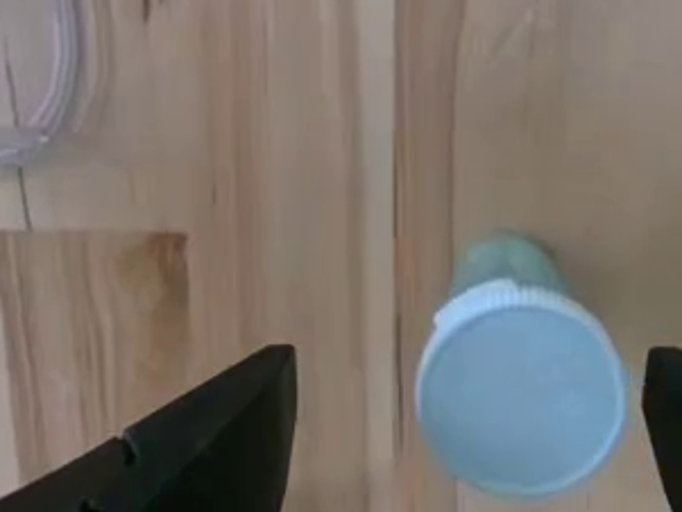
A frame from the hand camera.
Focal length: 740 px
From the image, the width of the white cap at column 519, row 386 is estimated at 3 centimetres.
The z-distance from the camera to the white cap at column 519, row 386 is 10 centimetres.
